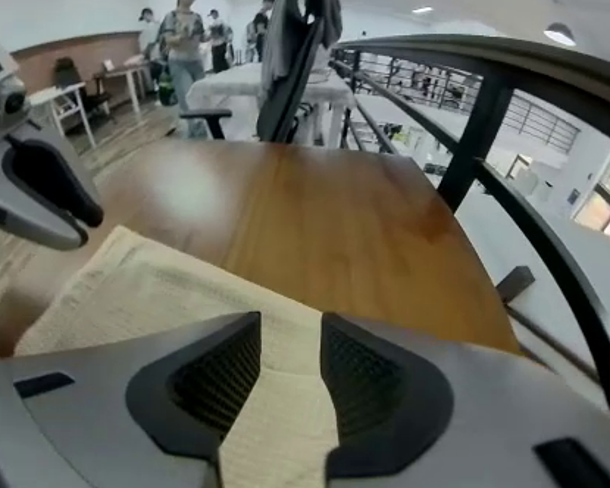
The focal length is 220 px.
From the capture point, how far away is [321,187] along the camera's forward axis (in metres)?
0.343

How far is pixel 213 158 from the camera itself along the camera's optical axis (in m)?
0.376

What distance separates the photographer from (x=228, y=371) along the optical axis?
0.090 m

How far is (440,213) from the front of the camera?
33.0 cm

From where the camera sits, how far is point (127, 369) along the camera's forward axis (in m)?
0.056

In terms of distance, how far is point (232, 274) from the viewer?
0.741 feet

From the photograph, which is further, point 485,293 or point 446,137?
point 446,137

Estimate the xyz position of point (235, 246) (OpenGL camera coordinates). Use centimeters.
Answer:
(-7.9, -0.4, -25.0)

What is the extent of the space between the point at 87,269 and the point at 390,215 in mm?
399

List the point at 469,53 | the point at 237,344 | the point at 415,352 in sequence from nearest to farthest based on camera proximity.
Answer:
1. the point at 415,352
2. the point at 237,344
3. the point at 469,53

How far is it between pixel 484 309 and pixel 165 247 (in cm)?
37.6

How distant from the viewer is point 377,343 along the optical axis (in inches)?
3.24

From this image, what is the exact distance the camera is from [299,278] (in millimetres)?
232

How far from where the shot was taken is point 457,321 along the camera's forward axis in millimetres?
214

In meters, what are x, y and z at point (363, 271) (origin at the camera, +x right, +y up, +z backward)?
(0.065, -0.031, -0.247)

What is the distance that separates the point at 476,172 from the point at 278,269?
0.430 metres

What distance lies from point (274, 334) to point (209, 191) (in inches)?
8.96

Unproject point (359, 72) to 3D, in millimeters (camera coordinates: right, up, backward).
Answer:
(405, 1182, -1264)

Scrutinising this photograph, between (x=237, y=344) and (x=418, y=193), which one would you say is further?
(x=418, y=193)

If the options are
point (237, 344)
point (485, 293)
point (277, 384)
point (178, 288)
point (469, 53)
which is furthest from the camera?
point (469, 53)

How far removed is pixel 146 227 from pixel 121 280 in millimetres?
81

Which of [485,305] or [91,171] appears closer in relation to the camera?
[485,305]

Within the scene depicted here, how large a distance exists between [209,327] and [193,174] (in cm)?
31.8
